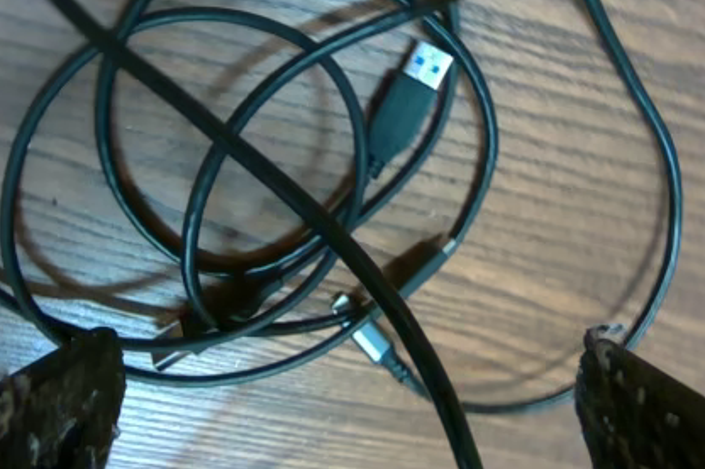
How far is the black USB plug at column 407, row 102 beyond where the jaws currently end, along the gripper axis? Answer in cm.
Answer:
About 10.1 cm
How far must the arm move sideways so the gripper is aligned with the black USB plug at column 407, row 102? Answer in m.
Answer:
Right by 0.017 m
